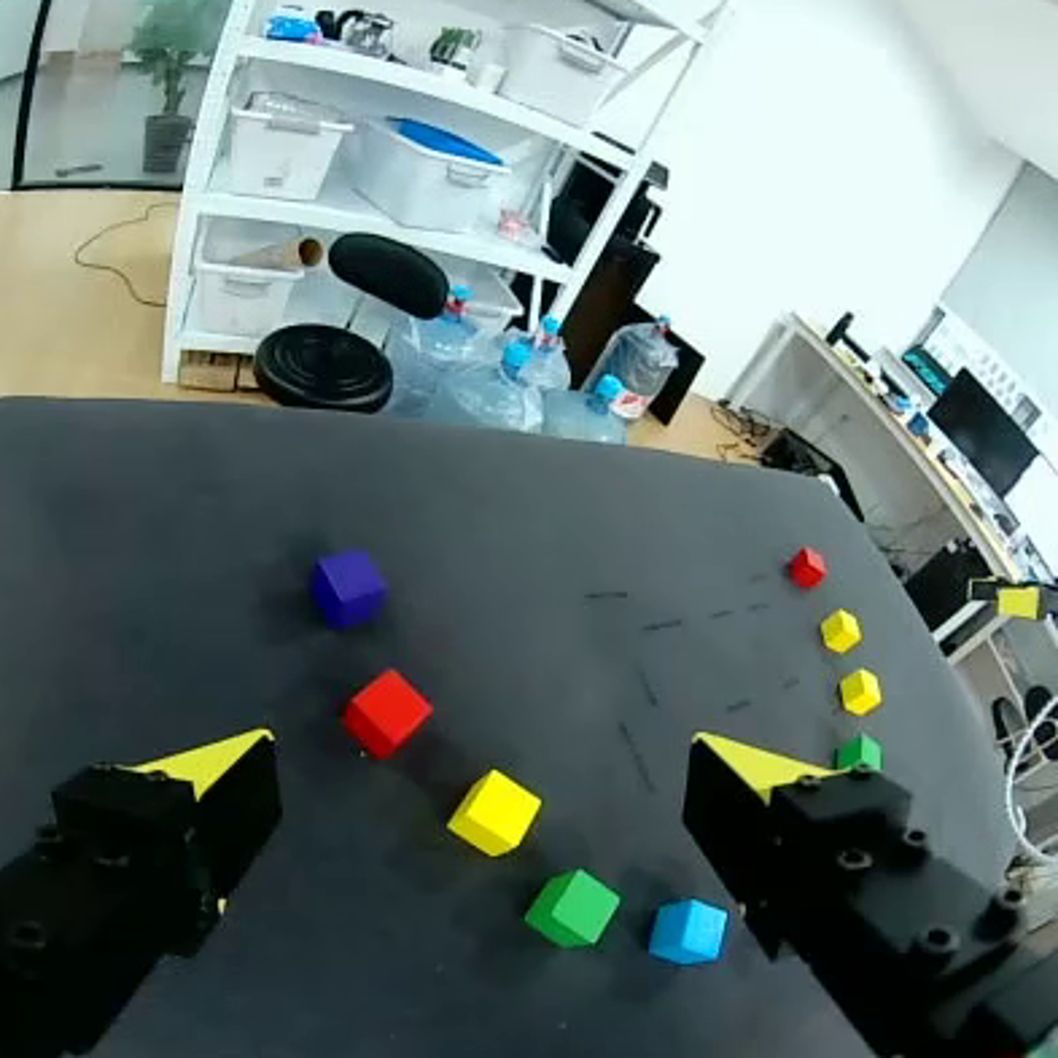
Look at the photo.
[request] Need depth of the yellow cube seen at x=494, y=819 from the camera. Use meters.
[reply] The estimated depth of the yellow cube seen at x=494, y=819 from the camera is 0.244 meters.
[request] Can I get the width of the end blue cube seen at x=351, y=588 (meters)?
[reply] Measured across, the end blue cube seen at x=351, y=588 comes to 0.036 meters.
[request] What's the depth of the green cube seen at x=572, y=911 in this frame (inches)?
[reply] The green cube seen at x=572, y=911 is at a depth of 8.8 inches.
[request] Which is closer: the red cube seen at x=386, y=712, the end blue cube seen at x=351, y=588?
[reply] Of the end blue cube seen at x=351, y=588 and the red cube seen at x=386, y=712, the one nearer the lens is the red cube.
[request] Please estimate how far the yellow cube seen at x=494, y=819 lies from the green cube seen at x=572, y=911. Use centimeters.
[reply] Between the yellow cube seen at x=494, y=819 and the green cube seen at x=572, y=911, the distance is 6.1 centimeters.
